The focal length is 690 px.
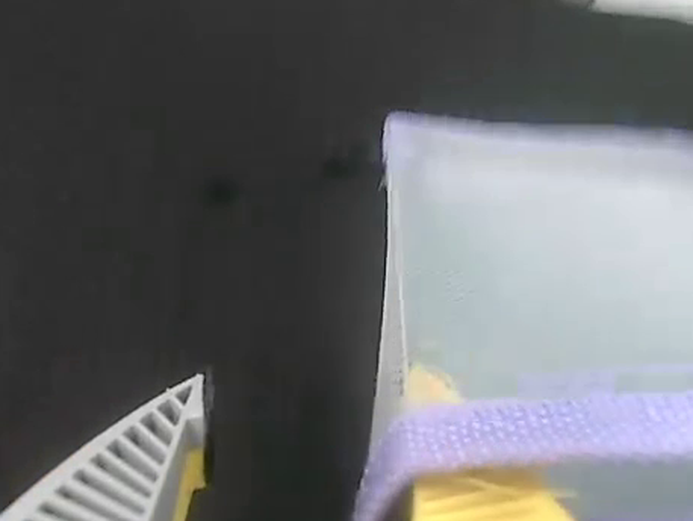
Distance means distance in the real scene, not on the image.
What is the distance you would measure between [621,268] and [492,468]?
17.0cm

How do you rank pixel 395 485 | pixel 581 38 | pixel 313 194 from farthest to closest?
pixel 581 38
pixel 313 194
pixel 395 485

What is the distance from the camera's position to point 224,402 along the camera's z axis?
0.22 metres

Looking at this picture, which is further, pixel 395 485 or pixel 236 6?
pixel 236 6

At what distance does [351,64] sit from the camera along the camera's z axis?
301 millimetres

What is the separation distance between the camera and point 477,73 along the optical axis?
0.32m

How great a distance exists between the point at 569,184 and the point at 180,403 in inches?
7.91

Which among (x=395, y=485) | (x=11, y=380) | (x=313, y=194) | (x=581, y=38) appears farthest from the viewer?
(x=581, y=38)

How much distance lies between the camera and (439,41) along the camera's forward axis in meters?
0.32

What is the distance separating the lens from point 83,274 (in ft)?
0.75

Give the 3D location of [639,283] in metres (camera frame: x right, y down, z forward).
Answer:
(0.104, 0.008, 0.258)

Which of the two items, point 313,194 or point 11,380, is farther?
point 313,194

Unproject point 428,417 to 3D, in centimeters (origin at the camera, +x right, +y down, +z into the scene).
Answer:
(1.3, 2.6, 11.4)

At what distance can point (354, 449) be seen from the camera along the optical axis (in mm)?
225

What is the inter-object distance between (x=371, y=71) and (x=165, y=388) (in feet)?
0.54

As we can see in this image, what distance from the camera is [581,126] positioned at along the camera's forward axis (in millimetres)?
315

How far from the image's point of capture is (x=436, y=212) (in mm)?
249

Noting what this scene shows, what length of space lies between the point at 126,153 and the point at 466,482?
7.63 inches

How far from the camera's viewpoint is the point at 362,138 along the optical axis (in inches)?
11.18

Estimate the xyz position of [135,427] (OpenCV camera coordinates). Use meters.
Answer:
(-0.034, 0.027, 0.107)

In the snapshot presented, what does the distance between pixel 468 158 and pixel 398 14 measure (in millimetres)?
91

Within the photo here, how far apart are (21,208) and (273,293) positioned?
9.3 cm

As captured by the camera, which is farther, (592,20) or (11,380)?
(592,20)
